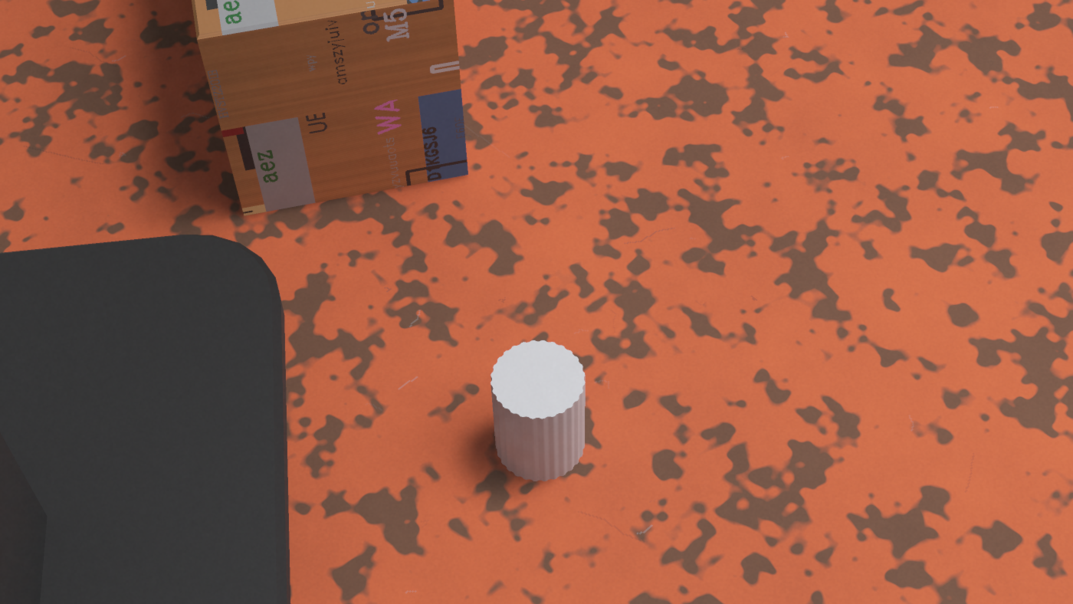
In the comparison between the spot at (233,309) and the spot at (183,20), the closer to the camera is the spot at (233,309).
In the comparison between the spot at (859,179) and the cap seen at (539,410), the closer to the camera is the cap seen at (539,410).
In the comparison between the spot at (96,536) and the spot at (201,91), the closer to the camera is the spot at (96,536).
